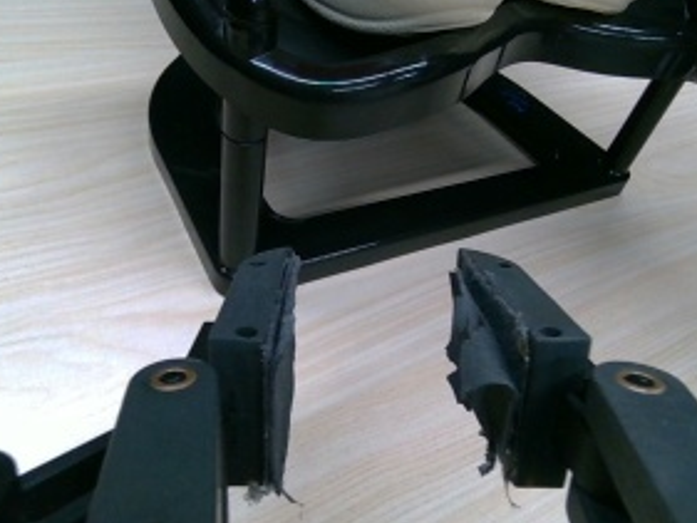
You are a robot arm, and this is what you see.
The distance separating the surface at [33, 78] and the surface at [529, 202] is roughly 307mm.
Of the surface at [462, 140] and the surface at [529, 202], the more remote from the camera is the surface at [462, 140].
The depth of the surface at [373, 261] is 263mm.
The distance of the surface at [373, 261] from the surface at [462, 140] is about 143mm.
Between the surface at [65, 355] and the surface at [269, 120], the object deeper in the scene is the surface at [65, 355].
Between the surface at [269, 120] and the surface at [107, 26], the distance is 296mm.
In camera coordinates, the surface at [107, 26] has a depth of 388mm.
